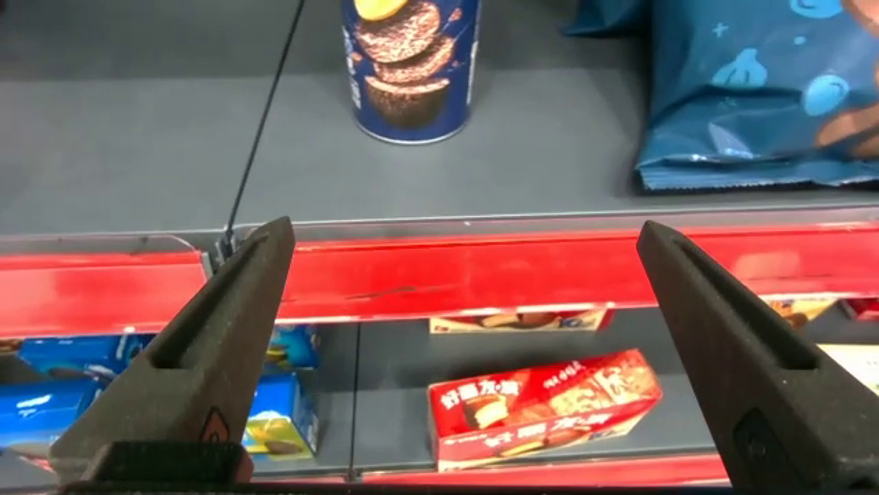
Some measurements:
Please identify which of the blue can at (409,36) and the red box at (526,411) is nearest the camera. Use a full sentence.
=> Of the red box at (526,411) and the blue can at (409,36), the one nearer the lens is the blue can.
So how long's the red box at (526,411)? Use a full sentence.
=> Measured along its longest side, the red box at (526,411) is about 242 millimeters.
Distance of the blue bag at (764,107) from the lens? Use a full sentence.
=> The blue bag at (764,107) is at a depth of 188 millimeters.
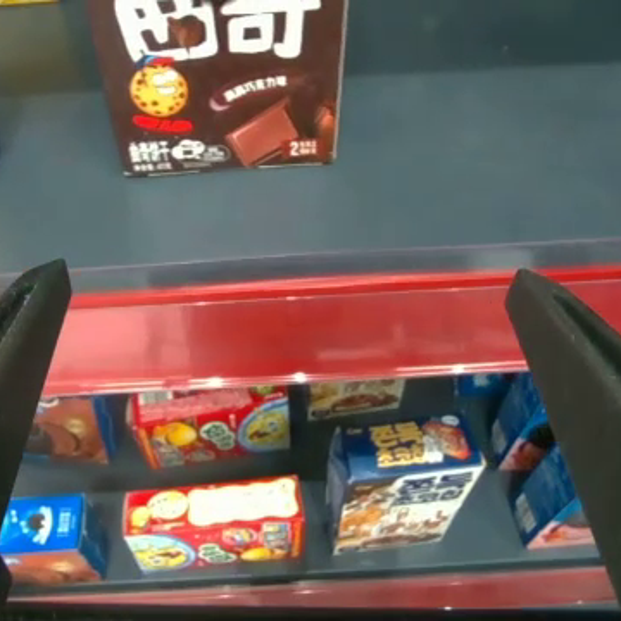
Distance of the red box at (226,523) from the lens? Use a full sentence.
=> The red box at (226,523) is at a depth of 489 millimeters.
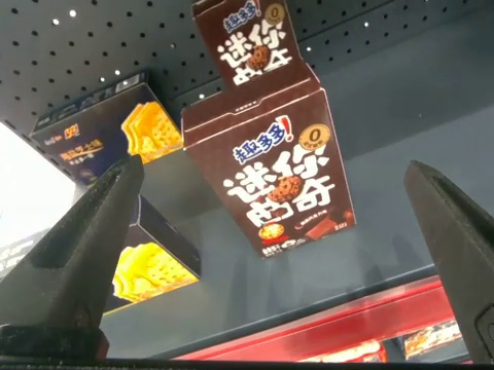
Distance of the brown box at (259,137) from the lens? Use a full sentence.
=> The brown box at (259,137) is at a depth of 205 millimeters.
